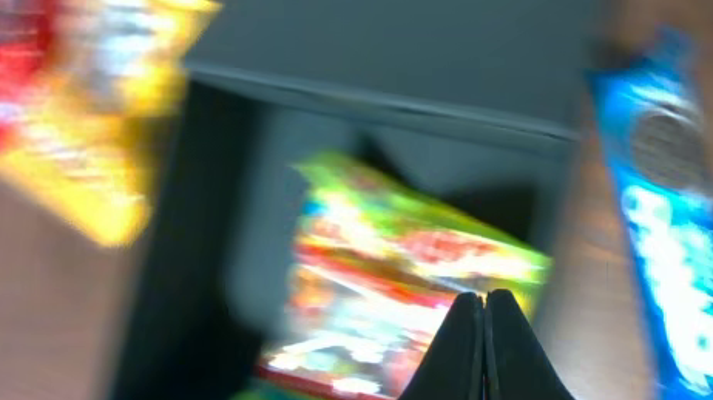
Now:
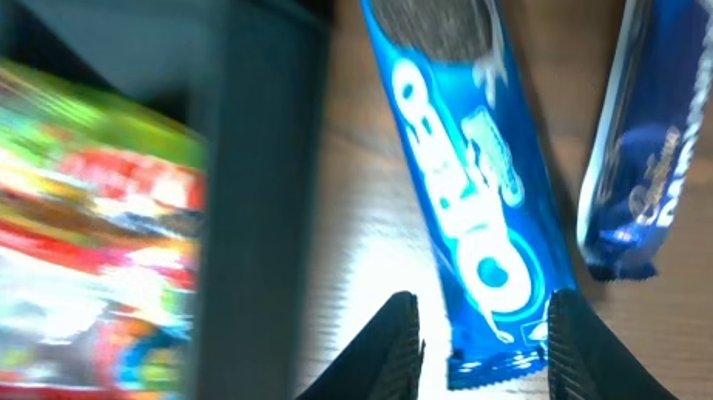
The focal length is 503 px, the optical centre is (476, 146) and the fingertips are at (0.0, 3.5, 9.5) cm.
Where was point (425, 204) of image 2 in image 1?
[641, 283]
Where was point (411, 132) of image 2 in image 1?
[633, 232]
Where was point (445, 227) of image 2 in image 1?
[655, 300]
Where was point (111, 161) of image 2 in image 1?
[428, 237]
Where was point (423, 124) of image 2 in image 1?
[644, 227]
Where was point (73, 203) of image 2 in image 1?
[401, 263]
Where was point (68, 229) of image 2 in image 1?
[398, 281]
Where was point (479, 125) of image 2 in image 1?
[684, 231]
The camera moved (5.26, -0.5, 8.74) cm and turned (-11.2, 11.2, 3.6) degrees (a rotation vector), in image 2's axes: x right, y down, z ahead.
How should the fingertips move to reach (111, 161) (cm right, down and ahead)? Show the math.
Same point in image 1: (428, 237)
Lens distortion: small
With the camera's turn undone = (428, 237) rotated by (11.2, -11.2, -3.6) degrees = (330, 145)
Parallax in x = 330 - 111 = 219 px
Pixels from centre = 330 - 476 = -146 px
Depth = (focal length * move right - pixels from centre * move ahead) / parallax = (503 * 5.26 - (-146) * 8.74) / 219 = (2645.78 - (-1276.04)) / 219 = 3921.82 / 219 = 17.9 cm
Right of the camera: about -13.2 cm
Down from the camera: about 0.6 cm
Offset = (right, down, depth) - fingertips = (-13.2, 0.6, 17.9) - (0.0, 3.5, 9.5) = (-13.2, -2.9, 8.4) cm
Would closing now pinch that exact spot? no
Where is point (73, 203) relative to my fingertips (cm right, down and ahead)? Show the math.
Same point in image 1: (401, 263)
Lens distortion: small
With the camera's turn undone = (401, 263) rotated by (11.2, -11.2, -3.6) degrees = (304, 173)
Parallax in x = 304 - 73 = 231 px
Pixels from centre = 304 - 476 = -172 px
Depth = (focal length * move right - pixels from centre * move ahead) / parallax = (503 * 5.26 - (-172) * 8.74) / 231 = (2645.78 - (-1503.28)) / 231 = 4149.06 / 231 = 18.0 cm
Right of the camera: about -14.7 cm
Down from the camera: about 2.1 cm
Offset = (right, down, depth) - fingertips = (-14.7, 2.1, 18.0) - (0.0, 3.5, 9.5) = (-14.7, -1.4, 8.5) cm
Would closing now pinch that exact spot? no
